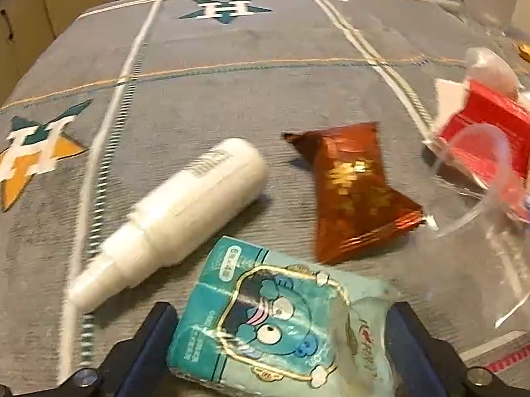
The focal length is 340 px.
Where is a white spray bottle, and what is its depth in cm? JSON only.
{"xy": [179, 213], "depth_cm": 12.8}
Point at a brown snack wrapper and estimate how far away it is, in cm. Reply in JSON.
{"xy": [358, 191], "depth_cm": 13.7}
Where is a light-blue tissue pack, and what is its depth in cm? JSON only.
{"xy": [285, 336], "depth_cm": 10.5}
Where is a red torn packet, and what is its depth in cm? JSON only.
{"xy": [486, 129], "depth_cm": 17.2}
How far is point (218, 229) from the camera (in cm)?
15.3
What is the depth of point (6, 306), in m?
0.119
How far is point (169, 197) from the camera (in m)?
0.129
